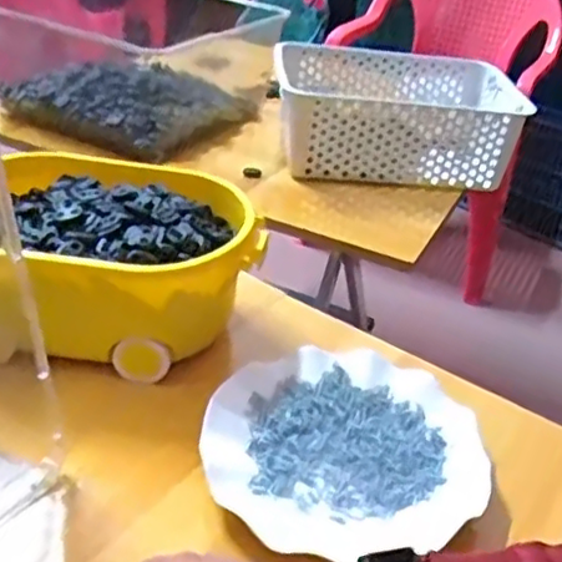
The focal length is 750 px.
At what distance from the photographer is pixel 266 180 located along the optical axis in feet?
2.974

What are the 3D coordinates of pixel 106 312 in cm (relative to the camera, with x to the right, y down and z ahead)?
(-12.1, 2.1, 54.0)

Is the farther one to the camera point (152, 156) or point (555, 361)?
point (555, 361)

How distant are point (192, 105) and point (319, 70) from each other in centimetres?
17.9

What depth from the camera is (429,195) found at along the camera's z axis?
91.1 centimetres

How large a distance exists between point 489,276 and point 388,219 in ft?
3.232

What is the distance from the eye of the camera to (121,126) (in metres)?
0.899

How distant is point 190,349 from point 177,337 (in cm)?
1.6

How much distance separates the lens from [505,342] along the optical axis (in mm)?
1686

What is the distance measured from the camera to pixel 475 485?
0.475 meters

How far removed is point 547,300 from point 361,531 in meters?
1.545

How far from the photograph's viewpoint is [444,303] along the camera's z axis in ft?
5.451

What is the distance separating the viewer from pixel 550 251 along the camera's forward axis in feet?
6.245

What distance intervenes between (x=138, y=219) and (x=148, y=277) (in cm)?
6.1

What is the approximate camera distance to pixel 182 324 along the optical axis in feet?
1.805

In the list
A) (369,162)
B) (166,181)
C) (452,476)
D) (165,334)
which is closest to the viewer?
(452,476)

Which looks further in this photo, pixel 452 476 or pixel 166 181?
pixel 166 181

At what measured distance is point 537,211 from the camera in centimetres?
186.9

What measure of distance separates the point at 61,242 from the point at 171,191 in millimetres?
123

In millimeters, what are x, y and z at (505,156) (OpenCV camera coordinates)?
(277, -154, 898)

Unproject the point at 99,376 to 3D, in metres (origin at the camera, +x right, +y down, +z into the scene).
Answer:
(-0.131, 0.069, 0.565)

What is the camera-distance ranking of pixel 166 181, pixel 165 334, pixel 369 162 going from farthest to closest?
pixel 369 162, pixel 166 181, pixel 165 334
